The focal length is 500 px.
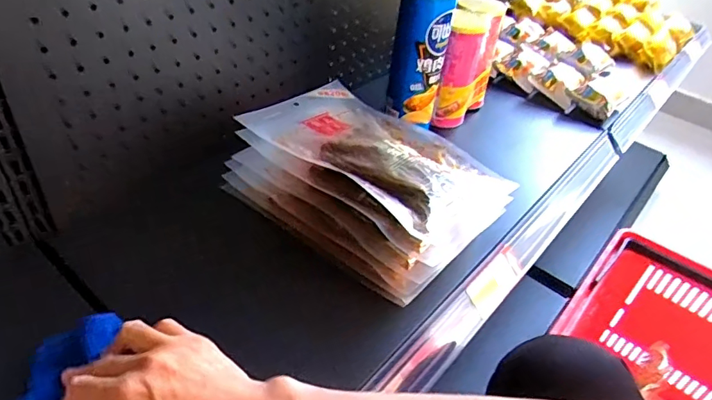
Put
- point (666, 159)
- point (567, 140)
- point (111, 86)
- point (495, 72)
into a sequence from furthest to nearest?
point (666, 159), point (495, 72), point (567, 140), point (111, 86)

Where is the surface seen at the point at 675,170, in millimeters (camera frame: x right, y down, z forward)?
(731, -68, 1165)

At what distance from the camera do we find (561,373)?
0.421 meters

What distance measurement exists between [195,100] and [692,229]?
3.855 feet

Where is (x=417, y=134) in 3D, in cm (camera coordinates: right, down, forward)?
(7.0, -7.5, 57.1)

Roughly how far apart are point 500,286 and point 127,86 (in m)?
0.429

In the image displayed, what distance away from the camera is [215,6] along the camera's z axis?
523 mm

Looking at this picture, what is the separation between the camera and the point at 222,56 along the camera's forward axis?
56.2 centimetres

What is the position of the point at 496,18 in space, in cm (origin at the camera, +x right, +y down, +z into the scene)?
(18.6, -24.1, 67.2)

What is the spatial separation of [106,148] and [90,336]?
0.634 ft

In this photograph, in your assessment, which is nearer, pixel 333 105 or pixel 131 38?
pixel 131 38

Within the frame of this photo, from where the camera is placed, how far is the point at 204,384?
330mm

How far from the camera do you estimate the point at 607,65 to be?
857mm

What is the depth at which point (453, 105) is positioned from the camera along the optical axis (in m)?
0.703

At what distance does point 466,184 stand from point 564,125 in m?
0.321

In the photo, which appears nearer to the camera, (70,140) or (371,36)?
(70,140)

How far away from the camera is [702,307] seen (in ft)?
2.557

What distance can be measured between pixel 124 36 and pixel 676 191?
1.212 meters

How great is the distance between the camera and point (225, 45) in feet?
1.831

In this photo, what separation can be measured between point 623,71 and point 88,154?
2.738 ft

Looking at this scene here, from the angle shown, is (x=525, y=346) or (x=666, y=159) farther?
(x=666, y=159)

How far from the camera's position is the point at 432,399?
331 millimetres

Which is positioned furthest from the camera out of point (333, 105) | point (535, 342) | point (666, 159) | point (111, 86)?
point (666, 159)
